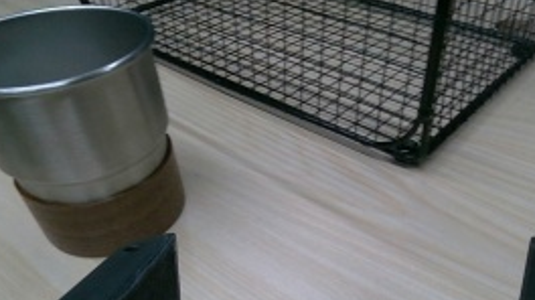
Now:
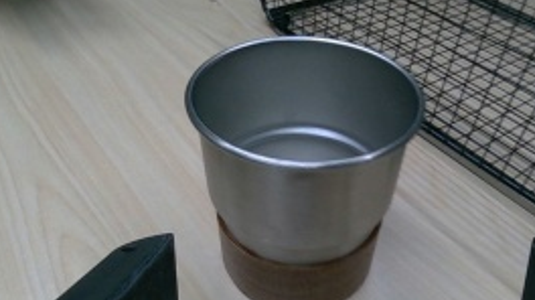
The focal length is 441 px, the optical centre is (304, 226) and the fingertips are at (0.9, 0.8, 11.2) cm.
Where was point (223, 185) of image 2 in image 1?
[6, 145]
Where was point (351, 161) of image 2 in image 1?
[93, 73]
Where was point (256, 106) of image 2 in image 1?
[20, 72]
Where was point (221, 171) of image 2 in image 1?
out of view
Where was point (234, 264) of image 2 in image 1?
[44, 224]
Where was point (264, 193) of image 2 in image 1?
[34, 131]
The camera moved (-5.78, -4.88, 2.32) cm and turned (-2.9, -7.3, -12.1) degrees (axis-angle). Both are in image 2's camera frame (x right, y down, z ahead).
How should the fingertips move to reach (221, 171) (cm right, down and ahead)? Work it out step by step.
In image 1: out of view, so can't triangulate
Depth by eye: about 13.3 cm
Right of the camera = (x - centre x) * depth / focal length = (221 - 304) * 13.3 / 441 = -2.5 cm
Down from the camera = (y - centre y) * depth / focal length = (171 - 226) * 13.3 / 441 = -1.7 cm
From the fingertips = (right, down, depth) - fingertips = (-2.5, -1.7, 13.3) - (0.9, 0.8, 11.2) = (-3.4, -2.5, 2.1) cm
Between the fingers? no
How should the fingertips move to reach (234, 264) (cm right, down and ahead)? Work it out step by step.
In image 1: (44, 224)
Lens distortion: small
Corrected for the turn = (44, 224) rotated by (2.9, 7.3, 12.1) degrees = (121, 157)
Parallax in x = 121 - 234 = -113 px
Pixels from centre = 121 - 304 = -183 px
Depth = (focal length * move right - pixels from centre * move ahead) / parallax = (441 * (-5.78) - (-183) * 2.32) / (-113) = (-2548.98 - (-424.56)) / (-113) = -2124.42 / (-113) = 18.8 cm
Right of the camera = (x - centre x) * depth / focal length = (234 - 304) * 18.8 / 441 = -3.0 cm
Down from the camera = (y - centre y) * depth / focal length = (264 - 226) * 18.8 / 441 = 1.6 cm
From the fingertips = (right, down, depth) - fingertips = (-3.0, 1.6, 18.8) - (0.9, 0.8, 11.2) = (-3.9, 0.8, 7.6) cm
Between the fingers? no
